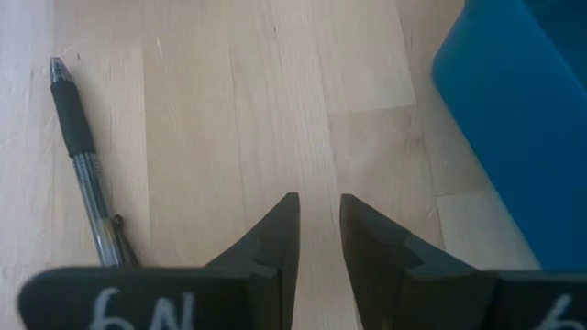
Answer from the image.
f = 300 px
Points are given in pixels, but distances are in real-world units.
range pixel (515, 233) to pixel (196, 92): 0.177 m
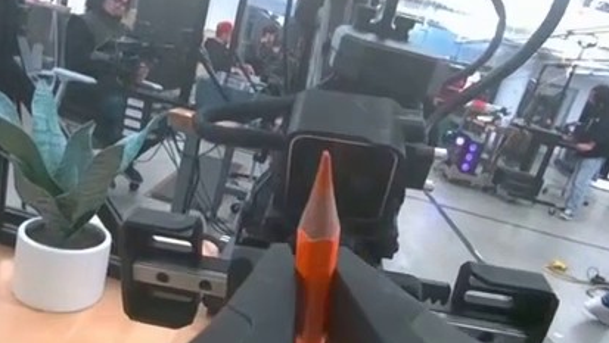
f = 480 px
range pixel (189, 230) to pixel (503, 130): 5.252 m
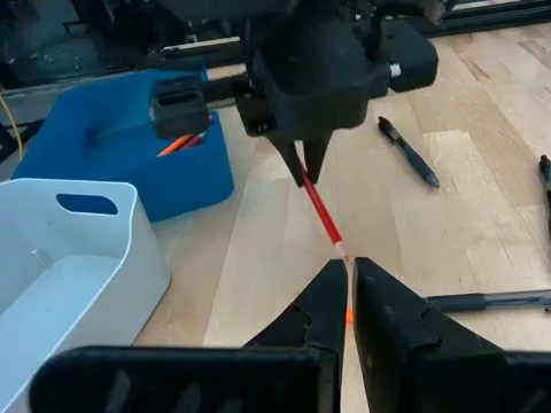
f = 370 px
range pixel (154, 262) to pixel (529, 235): 0.279 m
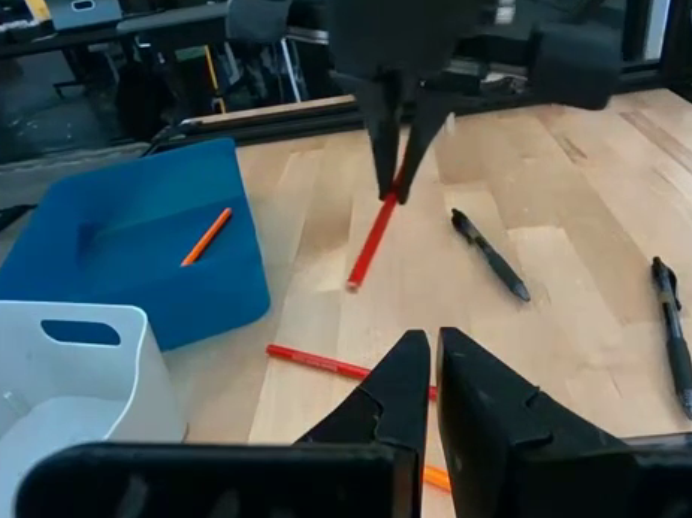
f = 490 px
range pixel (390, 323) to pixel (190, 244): 0.244 m
